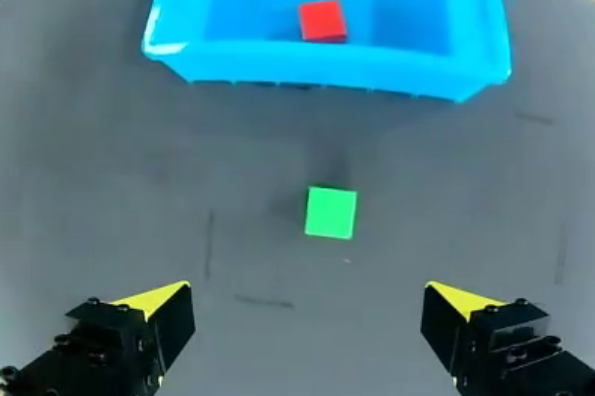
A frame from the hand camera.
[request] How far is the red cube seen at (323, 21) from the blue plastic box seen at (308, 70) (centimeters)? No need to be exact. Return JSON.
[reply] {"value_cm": 4}
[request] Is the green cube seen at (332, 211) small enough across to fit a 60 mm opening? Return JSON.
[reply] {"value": true}
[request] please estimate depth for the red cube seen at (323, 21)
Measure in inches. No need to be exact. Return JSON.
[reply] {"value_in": 8}
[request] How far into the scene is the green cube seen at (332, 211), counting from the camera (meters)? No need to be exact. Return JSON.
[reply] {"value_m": 0.20}
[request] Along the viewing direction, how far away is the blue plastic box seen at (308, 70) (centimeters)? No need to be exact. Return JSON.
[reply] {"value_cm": 20}
